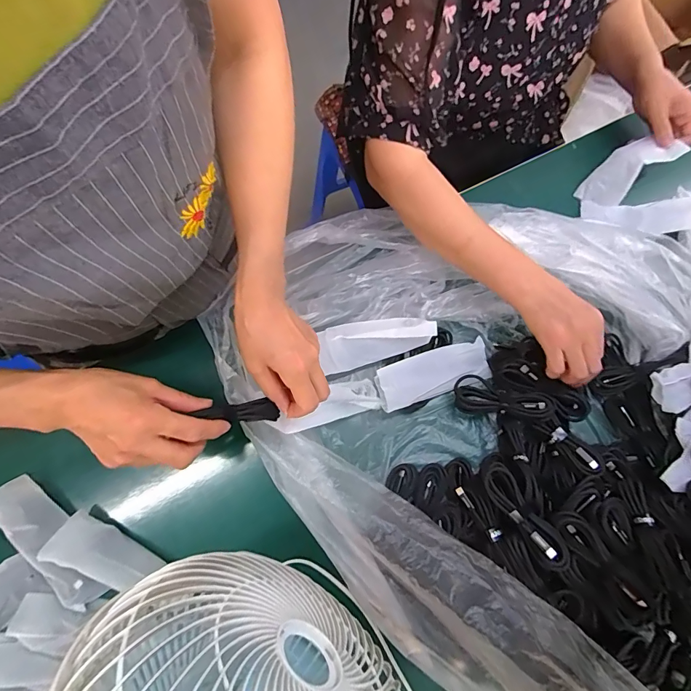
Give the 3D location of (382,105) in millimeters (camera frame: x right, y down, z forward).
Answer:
(38, -250, 422)

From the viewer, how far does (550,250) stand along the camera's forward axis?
19.43 inches

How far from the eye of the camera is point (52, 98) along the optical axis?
0.555 ft

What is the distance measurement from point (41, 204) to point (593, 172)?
64.4cm

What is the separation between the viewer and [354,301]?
483 mm

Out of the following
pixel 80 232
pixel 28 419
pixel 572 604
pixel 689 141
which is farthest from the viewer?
pixel 689 141

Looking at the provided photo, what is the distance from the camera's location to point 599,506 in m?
0.392

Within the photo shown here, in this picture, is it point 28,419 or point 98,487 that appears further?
point 98,487

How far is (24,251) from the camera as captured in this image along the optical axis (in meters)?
0.215

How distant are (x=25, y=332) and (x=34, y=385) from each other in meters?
0.066

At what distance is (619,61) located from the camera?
1.859ft

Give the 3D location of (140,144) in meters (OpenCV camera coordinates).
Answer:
(-0.111, -0.108, 0.218)

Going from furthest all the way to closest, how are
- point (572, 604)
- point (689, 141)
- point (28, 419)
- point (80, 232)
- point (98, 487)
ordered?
point (689, 141) → point (98, 487) → point (572, 604) → point (28, 419) → point (80, 232)

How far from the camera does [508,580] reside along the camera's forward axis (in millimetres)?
373

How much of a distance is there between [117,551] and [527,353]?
49.8 cm

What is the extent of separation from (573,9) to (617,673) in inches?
25.56

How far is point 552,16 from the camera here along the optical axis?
0.434m

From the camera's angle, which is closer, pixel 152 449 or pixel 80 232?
pixel 80 232

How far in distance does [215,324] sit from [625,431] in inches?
19.57

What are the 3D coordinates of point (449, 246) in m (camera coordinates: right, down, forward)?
(0.118, -0.112, 0.460)

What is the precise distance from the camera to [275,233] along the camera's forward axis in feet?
1.144

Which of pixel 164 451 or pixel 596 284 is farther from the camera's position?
pixel 596 284

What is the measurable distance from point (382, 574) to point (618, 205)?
0.550 metres
